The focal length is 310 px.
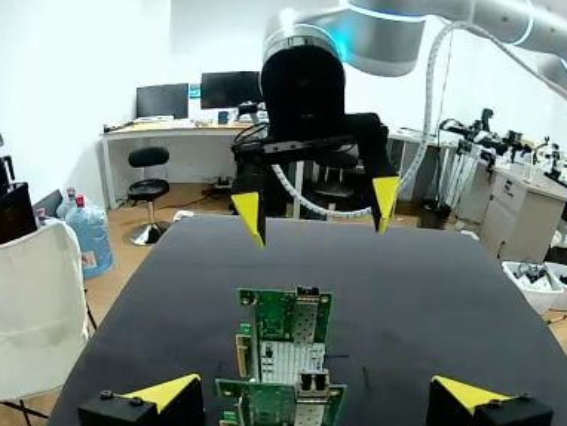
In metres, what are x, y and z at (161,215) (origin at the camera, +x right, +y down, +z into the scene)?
(-1.048, -0.004, 2.541)

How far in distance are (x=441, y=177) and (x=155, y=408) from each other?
9.314 feet

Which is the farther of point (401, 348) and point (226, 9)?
point (226, 9)

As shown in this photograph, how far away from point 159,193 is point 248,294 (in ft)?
6.510

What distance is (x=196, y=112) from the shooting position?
2.971 meters

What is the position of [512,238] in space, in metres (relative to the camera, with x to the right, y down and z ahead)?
(1.410, 0.099, 1.555)

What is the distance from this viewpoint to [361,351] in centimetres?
33.8

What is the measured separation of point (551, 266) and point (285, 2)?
3121 millimetres

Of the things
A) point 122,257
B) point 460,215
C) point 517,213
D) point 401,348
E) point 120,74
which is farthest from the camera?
point 120,74

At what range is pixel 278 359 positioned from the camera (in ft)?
0.732

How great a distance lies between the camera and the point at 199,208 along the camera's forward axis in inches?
105.86

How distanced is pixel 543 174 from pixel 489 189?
2.907 ft

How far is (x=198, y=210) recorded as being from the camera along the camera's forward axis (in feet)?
8.738

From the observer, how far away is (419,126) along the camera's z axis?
271.5 centimetres

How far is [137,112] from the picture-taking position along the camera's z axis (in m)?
2.913

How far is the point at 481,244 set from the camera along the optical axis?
606 millimetres

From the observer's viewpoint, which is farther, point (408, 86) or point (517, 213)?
point (408, 86)

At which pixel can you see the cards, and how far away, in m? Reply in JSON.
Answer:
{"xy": [281, 423], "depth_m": 0.144}
